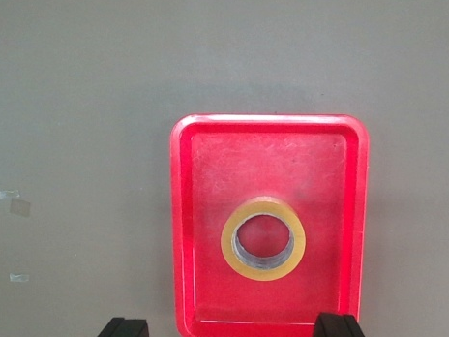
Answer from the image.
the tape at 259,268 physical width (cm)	11.2
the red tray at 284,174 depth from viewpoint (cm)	53.4
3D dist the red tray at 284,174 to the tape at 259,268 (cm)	13.6
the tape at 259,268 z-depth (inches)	20.2
